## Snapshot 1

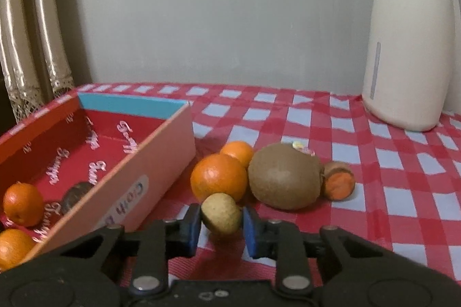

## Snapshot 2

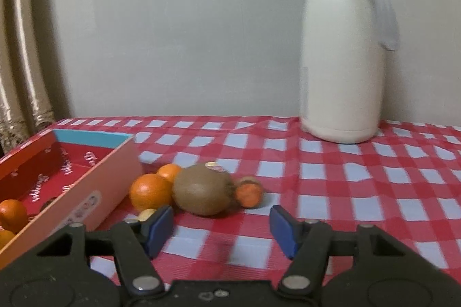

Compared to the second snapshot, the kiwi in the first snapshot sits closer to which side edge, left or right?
Right.
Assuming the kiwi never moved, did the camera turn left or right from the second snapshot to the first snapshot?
Left.
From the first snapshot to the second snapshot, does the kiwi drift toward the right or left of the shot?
Left.
